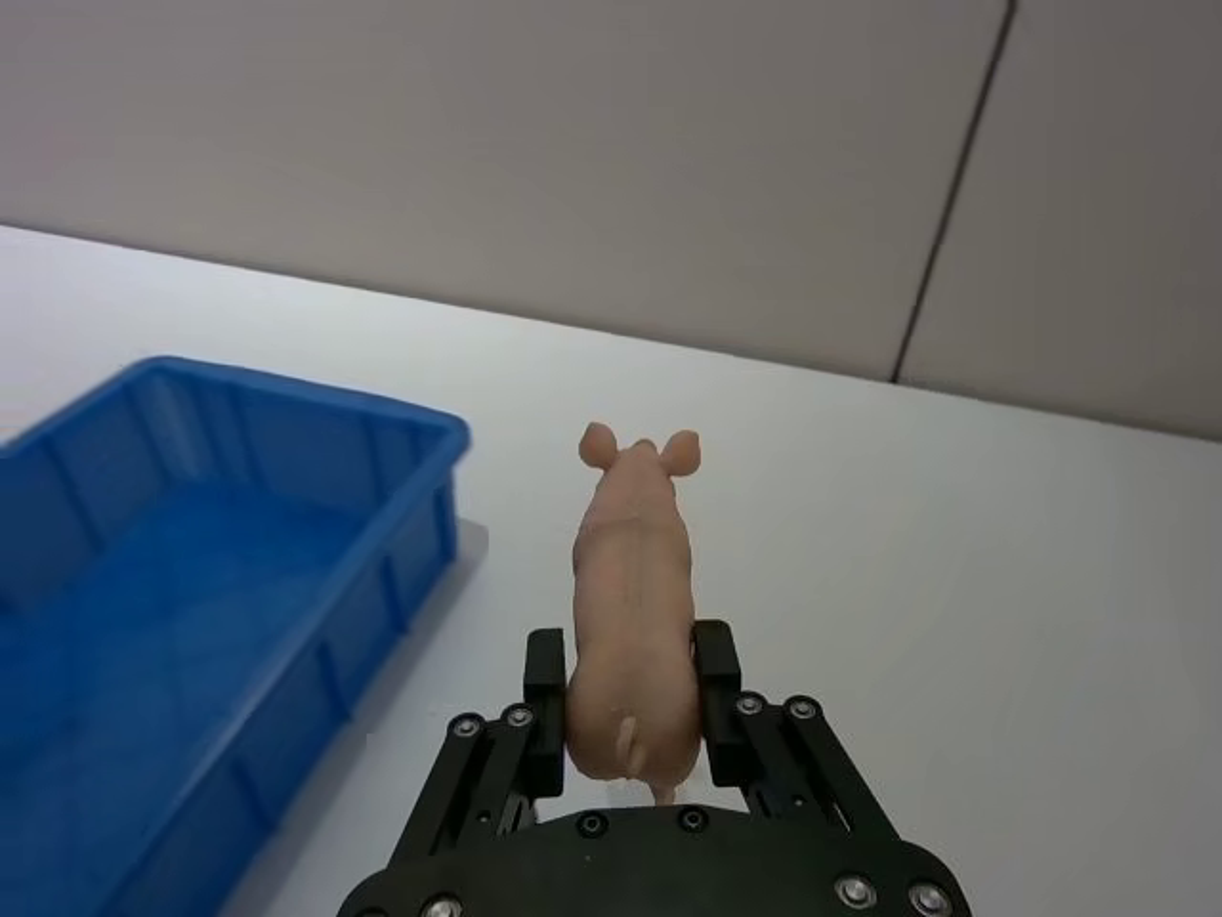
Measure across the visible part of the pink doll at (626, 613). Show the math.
Real size ≈ 2.7 cm
Opposite edges: (574, 613), (694, 614)
Size in the image = √((694 − 574)² + (614 − 613)²) = 120 px
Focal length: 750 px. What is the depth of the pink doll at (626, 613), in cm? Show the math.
Depth = focal length × real size / size in the image = 750 × 2.7 / 120 = 16.9 cm
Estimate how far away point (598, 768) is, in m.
0.15
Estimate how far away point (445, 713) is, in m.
0.30
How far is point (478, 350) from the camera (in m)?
0.53
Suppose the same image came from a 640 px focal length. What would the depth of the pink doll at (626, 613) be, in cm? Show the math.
Depth = focal length × real size / size in the image = 640 × 2.7 / 120 = 14.4 cm
